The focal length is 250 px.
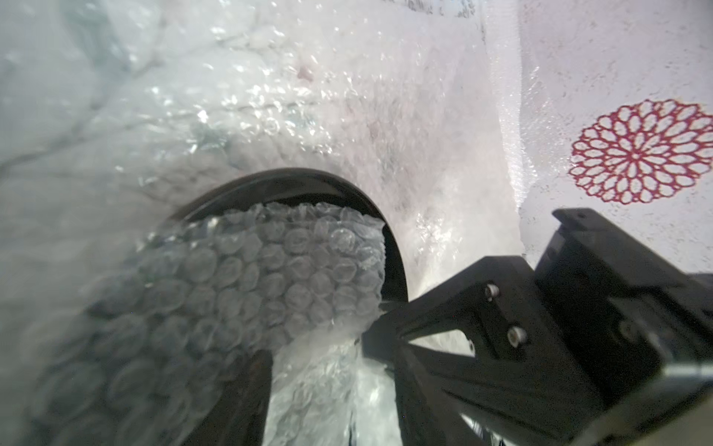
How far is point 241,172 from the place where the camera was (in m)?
0.096

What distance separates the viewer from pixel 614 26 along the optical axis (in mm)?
398

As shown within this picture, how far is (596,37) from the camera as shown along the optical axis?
41.1cm

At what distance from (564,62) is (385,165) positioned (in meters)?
0.498

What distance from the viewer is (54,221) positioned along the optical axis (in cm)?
6.2

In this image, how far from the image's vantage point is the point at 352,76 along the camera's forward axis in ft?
0.488

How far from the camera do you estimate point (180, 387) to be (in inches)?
2.73

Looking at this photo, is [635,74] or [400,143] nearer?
[400,143]

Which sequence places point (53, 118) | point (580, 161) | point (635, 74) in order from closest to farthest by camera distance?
point (53, 118) < point (635, 74) < point (580, 161)

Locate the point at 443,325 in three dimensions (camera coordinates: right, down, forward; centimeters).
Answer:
(5.0, 5.0, 12.5)

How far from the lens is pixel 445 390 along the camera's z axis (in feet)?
0.339

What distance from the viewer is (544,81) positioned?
0.455 m

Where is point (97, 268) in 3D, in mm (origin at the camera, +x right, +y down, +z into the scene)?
(-65, 12, 65)

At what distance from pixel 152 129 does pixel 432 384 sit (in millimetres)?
111

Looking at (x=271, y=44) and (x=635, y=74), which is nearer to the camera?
(x=271, y=44)

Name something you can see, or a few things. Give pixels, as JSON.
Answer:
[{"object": "black plate", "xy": [308, 185]}]

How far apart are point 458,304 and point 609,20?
572 mm

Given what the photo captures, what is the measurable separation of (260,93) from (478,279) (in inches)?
5.04
